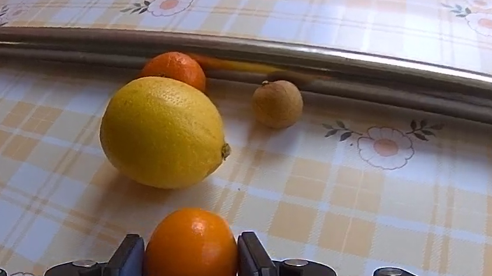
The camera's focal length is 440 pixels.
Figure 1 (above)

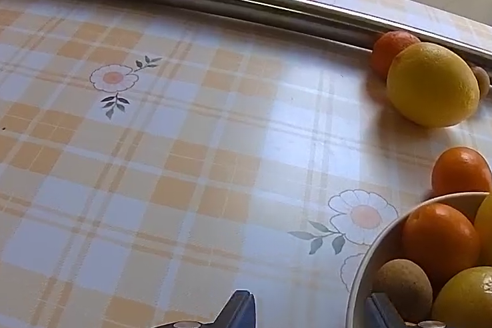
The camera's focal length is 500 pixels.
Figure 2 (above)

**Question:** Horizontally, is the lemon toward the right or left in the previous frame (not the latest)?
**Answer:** left

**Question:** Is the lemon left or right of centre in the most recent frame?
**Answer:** right

